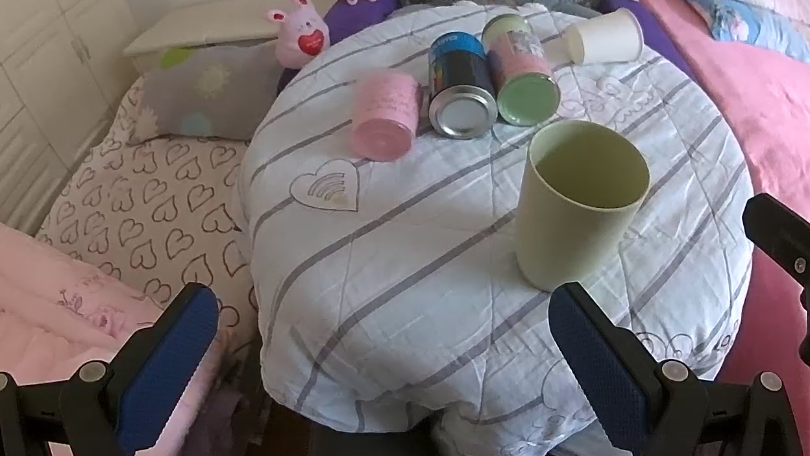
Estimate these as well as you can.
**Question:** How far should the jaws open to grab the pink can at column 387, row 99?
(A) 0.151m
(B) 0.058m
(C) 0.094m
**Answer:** B

